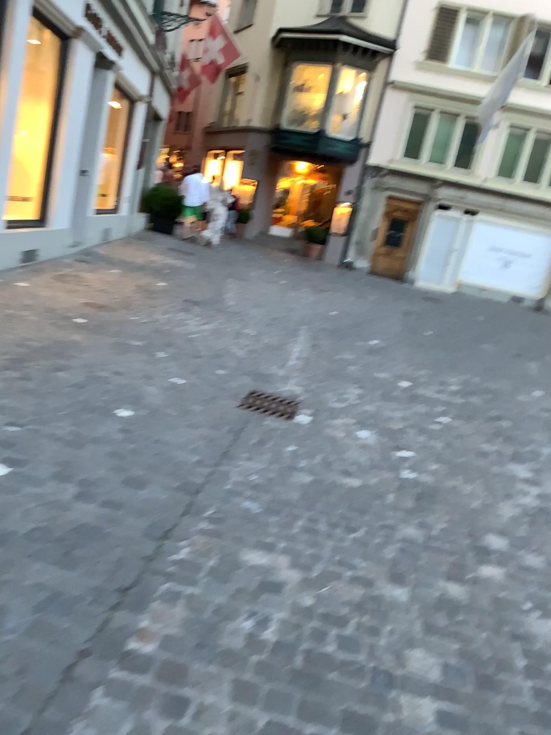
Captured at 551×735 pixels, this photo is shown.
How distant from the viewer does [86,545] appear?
6.94ft

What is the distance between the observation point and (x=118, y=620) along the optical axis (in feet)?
5.93

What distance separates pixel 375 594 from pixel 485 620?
388 mm

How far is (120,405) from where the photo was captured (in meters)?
3.42

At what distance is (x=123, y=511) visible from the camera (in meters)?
2.38

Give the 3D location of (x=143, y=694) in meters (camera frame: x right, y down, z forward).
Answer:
(-0.34, 0.87, 1.57)

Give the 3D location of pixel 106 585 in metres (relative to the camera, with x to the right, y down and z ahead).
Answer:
(-0.54, 0.72, 1.94)

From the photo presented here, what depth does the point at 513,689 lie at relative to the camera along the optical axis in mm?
1810

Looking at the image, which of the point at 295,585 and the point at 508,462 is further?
the point at 508,462

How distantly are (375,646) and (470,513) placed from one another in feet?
4.08

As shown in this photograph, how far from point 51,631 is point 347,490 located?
5.35 feet

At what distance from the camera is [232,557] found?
2.26 meters

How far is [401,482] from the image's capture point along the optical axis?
323 cm

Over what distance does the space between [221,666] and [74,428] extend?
1615 millimetres

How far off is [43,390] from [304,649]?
216 centimetres

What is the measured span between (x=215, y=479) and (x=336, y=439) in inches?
42.4

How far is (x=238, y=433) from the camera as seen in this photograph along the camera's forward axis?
3453 millimetres

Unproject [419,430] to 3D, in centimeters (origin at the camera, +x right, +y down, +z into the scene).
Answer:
(99, 49, 415)

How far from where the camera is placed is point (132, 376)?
12.9ft
